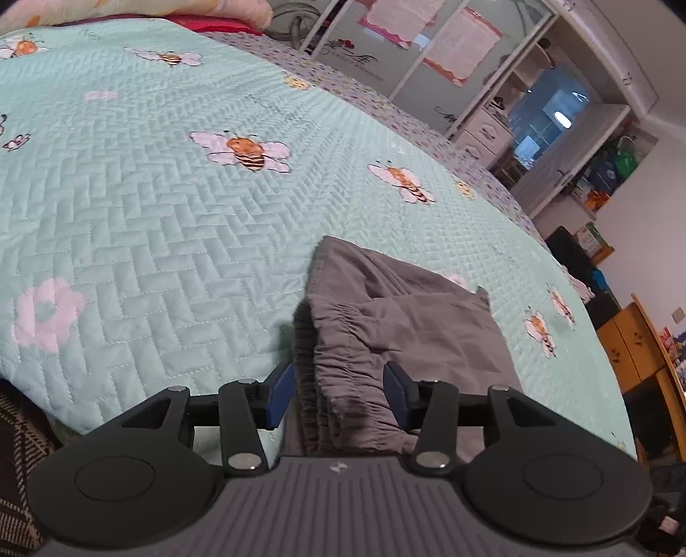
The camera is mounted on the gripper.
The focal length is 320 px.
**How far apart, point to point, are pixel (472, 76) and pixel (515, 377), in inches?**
101.6 inches.

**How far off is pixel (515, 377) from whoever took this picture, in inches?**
12.0 inches.

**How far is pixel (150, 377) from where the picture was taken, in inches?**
6.0 inches.

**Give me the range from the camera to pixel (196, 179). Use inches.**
11.0 inches.

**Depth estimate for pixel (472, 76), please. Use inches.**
75.7 inches.

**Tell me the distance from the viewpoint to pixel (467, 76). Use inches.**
76.0 inches.

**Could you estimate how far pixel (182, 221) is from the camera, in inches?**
9.4 inches.

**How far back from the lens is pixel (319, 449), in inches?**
6.2 inches.

